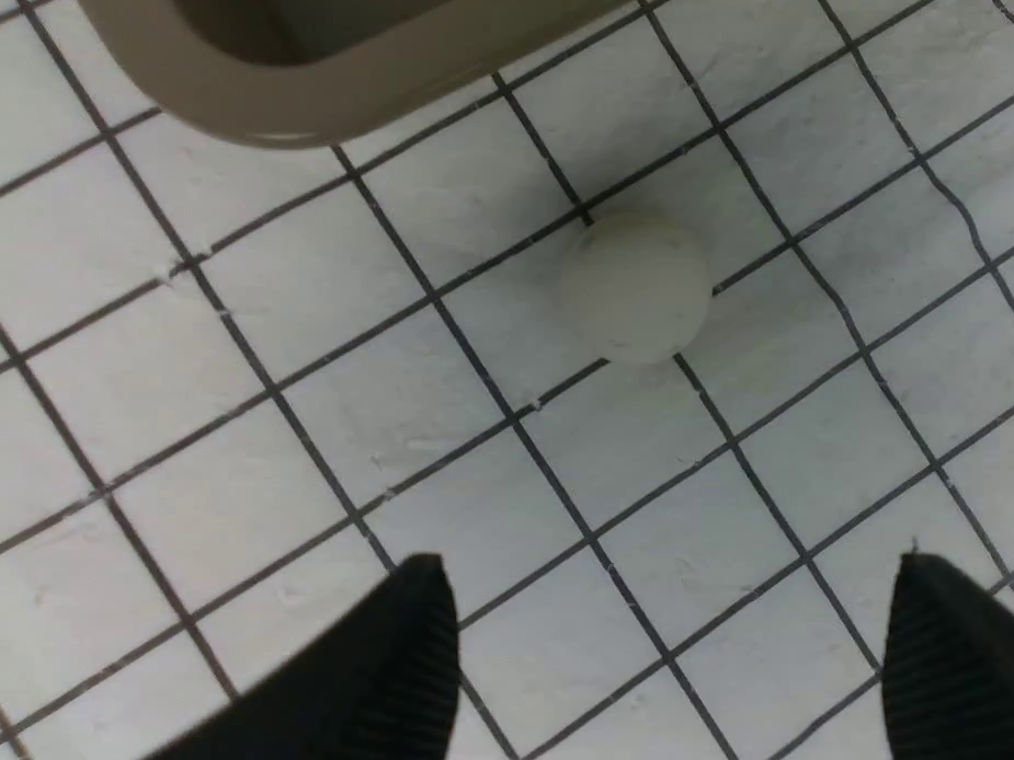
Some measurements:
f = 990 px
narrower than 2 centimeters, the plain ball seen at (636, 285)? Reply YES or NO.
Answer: NO
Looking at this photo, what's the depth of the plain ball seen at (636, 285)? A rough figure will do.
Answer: approx. 0.26 meters
